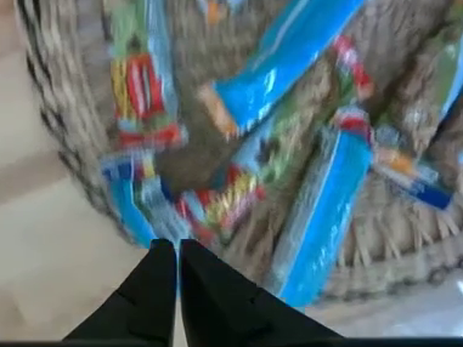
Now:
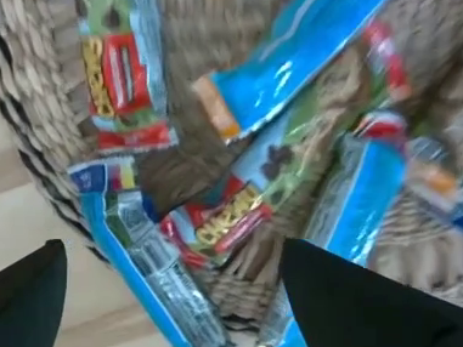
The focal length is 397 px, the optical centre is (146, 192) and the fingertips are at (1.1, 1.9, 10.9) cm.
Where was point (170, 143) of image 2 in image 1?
[182, 140]
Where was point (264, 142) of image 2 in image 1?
[256, 136]
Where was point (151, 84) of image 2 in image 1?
[165, 94]
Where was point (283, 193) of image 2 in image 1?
[274, 175]
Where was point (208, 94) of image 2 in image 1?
[211, 98]
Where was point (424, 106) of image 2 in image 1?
[385, 101]
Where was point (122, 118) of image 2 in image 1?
[142, 122]
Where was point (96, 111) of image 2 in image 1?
[121, 117]
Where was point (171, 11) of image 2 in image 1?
[178, 35]
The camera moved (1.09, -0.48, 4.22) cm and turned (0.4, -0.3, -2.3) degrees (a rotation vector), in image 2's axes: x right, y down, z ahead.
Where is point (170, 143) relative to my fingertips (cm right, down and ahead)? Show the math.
Same point in image 1: (182, 140)
Lens distortion: small
Without the rotation = (182, 140) rotated by (-0.4, 0.3, 2.3) degrees = (186, 144)
Shift in x = 186 - 170 = 16 px
Pixels from centre = 186 - 146 = 40 px
Depth = (focal length × move right - pixels from centre × move ahead) / shift = (397 × 1.09 - 40 × 4.22) / 16 = (432.73 - 168.8) / 16 = 263.93 / 16 = 16.5 cm
Right of the camera = (x - centre x) × depth / focal length = (170 - 146) × 16.5 / 397 = 1.0 cm
Down from the camera = (y - centre y) × depth / focal length = (143 - 192) × 16.5 / 397 = -2.0 cm
From the fingertips = (right, down, depth) - fingertips = (1.0, -2.0, 16.5) - (1.1, 1.9, 10.9) = (-0.1, -3.9, 5.6) cm
If I closed now, would that point be between the fingertips? no
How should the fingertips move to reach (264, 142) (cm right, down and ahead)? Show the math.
Same point in image 1: (256, 136)
Lens distortion: small
Without the rotation = (256, 136) rotated by (-0.4, 0.3, 2.3) degrees = (260, 143)
Shift in x = 260 - 264 = -4 px, too small to triangulate
Estimated depth ≈ 17.0 cm
Right of the camera = (x - centre x) × depth / focal length = (264 - 146) × 17.0 / 397 = 5.1 cm
Down from the camera = (y - centre y) × depth / focal length = (142 - 192) × 17.0 / 397 = -2.1 cm
From the fingertips = (right, down, depth) - fingertips = (5.1, -2.1, 17.0) - (1.1, 1.9, 10.9) = (4.0, -4.0, 6.1) cm
If I closed now, would that point be between the fingertips? no
